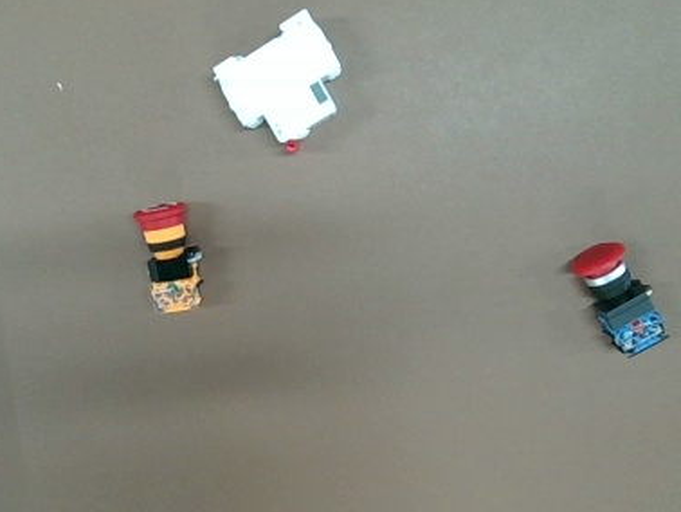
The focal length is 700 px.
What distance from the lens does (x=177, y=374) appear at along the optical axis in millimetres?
543

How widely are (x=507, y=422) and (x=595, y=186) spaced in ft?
0.62

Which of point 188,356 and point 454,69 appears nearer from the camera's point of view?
point 454,69

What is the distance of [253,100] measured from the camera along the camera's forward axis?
47.9 cm

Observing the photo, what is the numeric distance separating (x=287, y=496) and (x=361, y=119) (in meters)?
0.30

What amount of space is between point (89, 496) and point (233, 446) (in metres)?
0.13

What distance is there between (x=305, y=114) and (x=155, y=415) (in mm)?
265

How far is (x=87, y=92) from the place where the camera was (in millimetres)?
514

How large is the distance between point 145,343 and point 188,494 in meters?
0.13

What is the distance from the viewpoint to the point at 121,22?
1.660 feet

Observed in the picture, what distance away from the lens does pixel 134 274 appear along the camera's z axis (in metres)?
0.53

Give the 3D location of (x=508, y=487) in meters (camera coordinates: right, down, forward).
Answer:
(0.135, 0.186, 0.550)

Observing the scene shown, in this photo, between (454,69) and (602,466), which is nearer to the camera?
(454,69)

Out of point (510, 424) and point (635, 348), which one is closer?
point (635, 348)

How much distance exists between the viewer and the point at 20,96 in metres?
0.52

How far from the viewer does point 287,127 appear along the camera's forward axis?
1.579 ft

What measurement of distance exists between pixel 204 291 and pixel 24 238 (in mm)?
145

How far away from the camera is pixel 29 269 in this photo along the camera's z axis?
1.751ft

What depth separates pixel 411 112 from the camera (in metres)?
0.51

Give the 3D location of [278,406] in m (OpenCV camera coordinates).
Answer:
(-0.050, 0.120, 0.545)

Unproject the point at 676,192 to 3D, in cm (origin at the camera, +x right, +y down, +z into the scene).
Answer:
(23.9, -4.5, 51.3)
